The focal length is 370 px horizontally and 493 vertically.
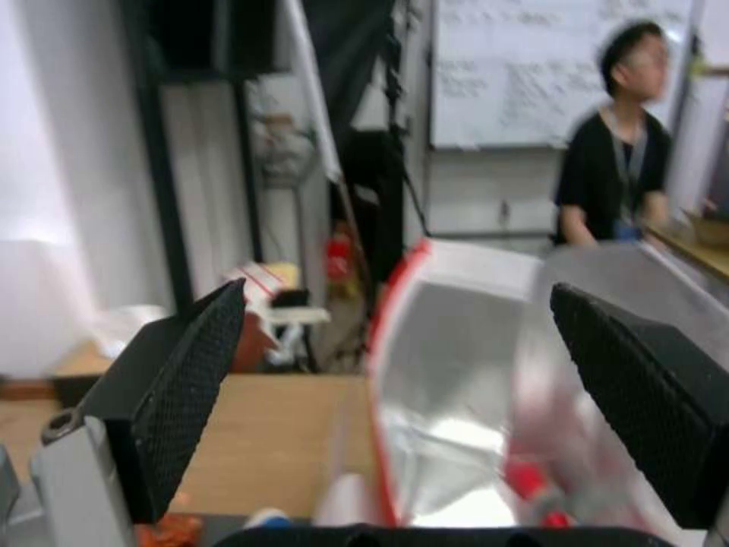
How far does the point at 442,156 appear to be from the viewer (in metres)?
2.621

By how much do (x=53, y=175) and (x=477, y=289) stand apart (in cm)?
68.8

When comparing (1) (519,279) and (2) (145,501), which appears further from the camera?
(1) (519,279)

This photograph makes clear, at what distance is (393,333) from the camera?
286mm

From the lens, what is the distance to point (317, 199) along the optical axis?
2.198 metres

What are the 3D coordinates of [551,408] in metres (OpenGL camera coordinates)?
(0.216, -0.116, -0.426)

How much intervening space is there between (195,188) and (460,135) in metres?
1.784

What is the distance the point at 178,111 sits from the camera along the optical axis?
3.058 ft

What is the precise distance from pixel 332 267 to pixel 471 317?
7.405ft

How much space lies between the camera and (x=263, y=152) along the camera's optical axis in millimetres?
1708

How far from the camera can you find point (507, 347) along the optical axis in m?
0.373

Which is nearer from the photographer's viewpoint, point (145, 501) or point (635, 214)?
point (145, 501)

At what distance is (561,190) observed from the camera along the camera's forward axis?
66.06 inches

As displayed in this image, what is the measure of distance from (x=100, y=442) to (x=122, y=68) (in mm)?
879

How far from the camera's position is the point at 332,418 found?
62.3 cm

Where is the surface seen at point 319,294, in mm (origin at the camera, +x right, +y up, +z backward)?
(-276, -91, -2234)

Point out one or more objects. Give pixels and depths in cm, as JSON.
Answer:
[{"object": "bag", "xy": [456, 357], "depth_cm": 38.3}]
